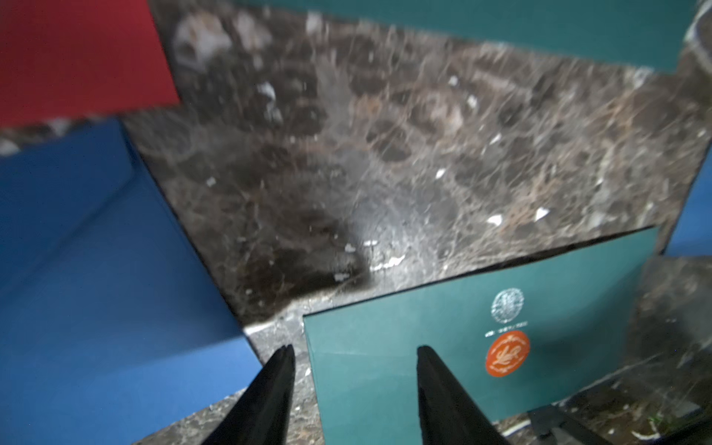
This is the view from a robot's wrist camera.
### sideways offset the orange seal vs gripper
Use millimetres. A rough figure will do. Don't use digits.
Ninety-six millimetres to the right

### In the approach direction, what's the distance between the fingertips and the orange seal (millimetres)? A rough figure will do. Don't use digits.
Thirty-seven millimetres

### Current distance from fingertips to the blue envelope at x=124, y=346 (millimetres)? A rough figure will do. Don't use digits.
Eighty-six millimetres

